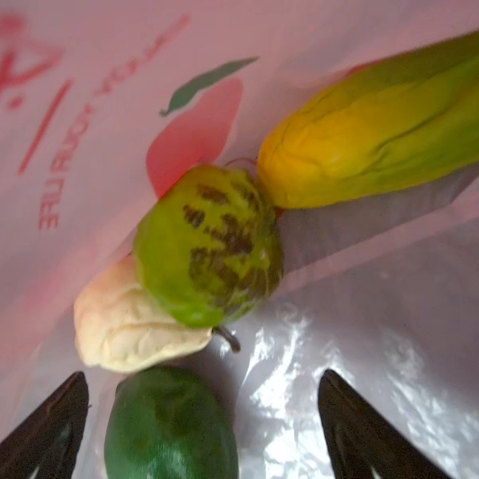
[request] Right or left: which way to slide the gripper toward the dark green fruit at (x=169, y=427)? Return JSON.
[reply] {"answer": "left"}
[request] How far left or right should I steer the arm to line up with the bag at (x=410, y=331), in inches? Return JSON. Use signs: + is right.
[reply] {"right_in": 3.9}
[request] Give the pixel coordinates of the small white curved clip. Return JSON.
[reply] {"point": null}
